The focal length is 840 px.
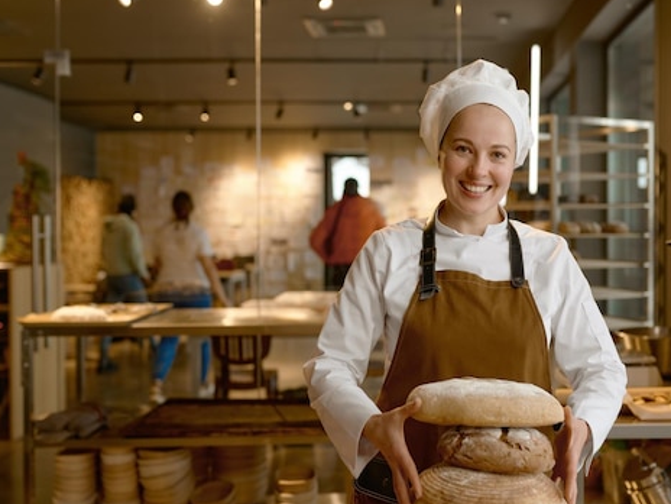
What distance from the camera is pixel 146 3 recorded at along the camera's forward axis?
4.71m

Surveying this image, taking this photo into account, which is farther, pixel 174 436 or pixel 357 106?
pixel 357 106

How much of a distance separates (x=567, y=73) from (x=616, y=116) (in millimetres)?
338

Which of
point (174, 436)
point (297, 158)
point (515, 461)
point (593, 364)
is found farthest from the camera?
point (297, 158)

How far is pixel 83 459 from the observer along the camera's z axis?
369 cm

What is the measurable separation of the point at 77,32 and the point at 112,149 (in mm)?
767

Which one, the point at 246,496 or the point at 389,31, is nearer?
the point at 246,496

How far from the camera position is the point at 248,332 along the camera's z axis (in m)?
3.80

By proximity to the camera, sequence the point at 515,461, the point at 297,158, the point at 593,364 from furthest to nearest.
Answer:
1. the point at 297,158
2. the point at 593,364
3. the point at 515,461

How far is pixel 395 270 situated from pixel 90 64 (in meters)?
3.63

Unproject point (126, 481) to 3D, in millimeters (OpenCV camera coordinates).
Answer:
(-920, 1009, 3683)

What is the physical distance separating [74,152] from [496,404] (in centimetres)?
380

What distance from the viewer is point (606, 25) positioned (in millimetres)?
4427

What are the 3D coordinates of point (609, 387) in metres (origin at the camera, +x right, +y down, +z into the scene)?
(0.47, 0.23, 1.42)

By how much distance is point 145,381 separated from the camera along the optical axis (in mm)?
4466

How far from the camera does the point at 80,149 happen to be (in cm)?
450

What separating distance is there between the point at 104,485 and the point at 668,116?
2.95m

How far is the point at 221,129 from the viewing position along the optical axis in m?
4.51

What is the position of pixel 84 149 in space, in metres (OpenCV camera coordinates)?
(-1.33, -0.54, 4.49)

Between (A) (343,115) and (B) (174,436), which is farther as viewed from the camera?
(A) (343,115)

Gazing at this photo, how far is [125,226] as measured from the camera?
4.49 metres

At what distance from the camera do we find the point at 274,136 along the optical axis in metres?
4.48

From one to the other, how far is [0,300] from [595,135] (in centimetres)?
391
